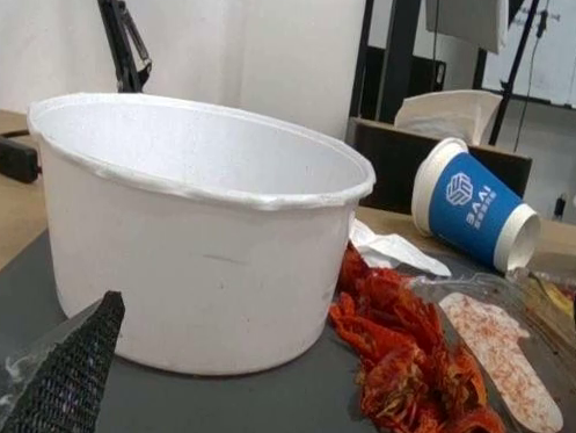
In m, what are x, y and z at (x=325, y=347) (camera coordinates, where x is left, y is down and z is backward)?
(-0.025, 0.067, -0.377)

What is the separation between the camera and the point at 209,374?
32.5 centimetres

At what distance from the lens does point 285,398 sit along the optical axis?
31.9 centimetres

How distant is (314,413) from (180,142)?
0.732 ft

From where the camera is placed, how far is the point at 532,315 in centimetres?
42.6

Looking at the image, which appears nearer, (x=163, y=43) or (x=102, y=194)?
(x=102, y=194)

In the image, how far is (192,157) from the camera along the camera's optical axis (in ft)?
1.538

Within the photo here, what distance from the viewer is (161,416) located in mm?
288

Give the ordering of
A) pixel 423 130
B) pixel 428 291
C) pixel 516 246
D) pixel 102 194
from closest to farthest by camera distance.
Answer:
pixel 102 194
pixel 428 291
pixel 516 246
pixel 423 130

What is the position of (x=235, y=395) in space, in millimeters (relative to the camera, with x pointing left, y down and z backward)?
(29, 75, -314)

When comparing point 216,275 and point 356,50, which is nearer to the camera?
point 216,275

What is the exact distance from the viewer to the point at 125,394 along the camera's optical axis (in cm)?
30.2

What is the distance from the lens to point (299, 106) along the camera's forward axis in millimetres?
772

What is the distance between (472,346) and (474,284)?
0.274ft

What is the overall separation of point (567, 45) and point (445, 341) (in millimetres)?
2483

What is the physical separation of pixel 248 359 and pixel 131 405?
2.70 inches

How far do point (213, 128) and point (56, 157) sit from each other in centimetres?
18.3

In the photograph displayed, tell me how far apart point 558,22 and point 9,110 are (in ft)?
7.694

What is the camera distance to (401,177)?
697mm

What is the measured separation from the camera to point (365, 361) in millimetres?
365

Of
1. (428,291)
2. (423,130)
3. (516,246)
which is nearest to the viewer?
(428,291)

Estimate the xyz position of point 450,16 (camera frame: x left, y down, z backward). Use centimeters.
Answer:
(-47.0, -42.9, -163.8)

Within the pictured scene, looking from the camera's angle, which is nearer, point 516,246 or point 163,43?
point 516,246
